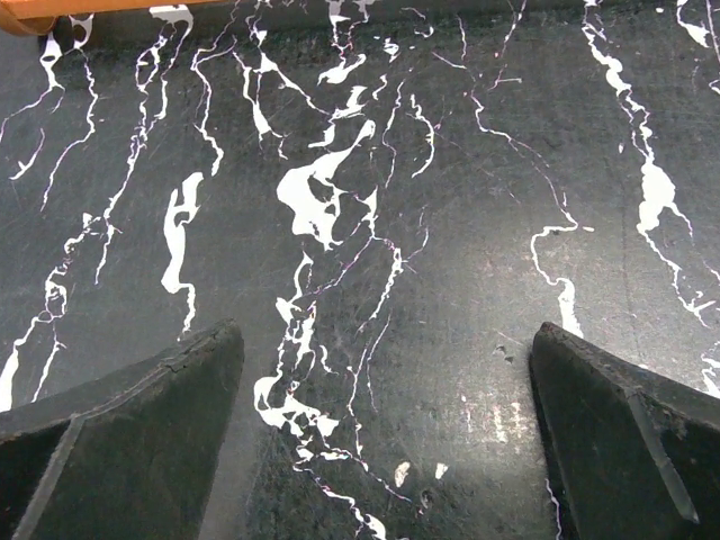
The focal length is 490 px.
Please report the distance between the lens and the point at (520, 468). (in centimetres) 13.7
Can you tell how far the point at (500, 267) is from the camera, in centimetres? 16.3
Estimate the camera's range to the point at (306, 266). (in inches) 7.0
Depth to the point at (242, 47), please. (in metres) 0.229
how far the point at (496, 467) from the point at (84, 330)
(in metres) 0.151
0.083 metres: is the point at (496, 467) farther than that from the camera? Yep
